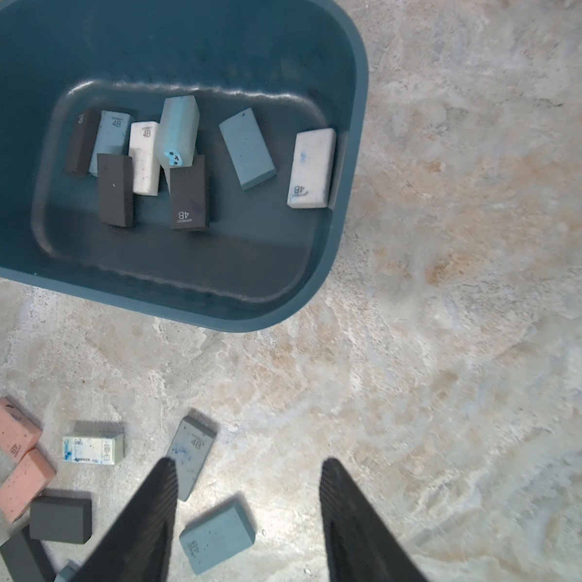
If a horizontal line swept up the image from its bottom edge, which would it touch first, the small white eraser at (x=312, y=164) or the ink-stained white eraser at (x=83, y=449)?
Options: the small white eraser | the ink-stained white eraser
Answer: the ink-stained white eraser
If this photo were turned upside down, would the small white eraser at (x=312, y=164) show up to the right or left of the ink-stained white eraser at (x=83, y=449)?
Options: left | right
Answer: left
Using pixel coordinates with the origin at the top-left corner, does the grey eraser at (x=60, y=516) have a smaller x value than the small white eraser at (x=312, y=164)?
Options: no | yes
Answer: yes
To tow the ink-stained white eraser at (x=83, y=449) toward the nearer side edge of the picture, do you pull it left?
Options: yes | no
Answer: yes
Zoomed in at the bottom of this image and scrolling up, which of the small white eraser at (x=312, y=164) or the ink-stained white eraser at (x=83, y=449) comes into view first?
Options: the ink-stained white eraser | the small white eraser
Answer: the ink-stained white eraser
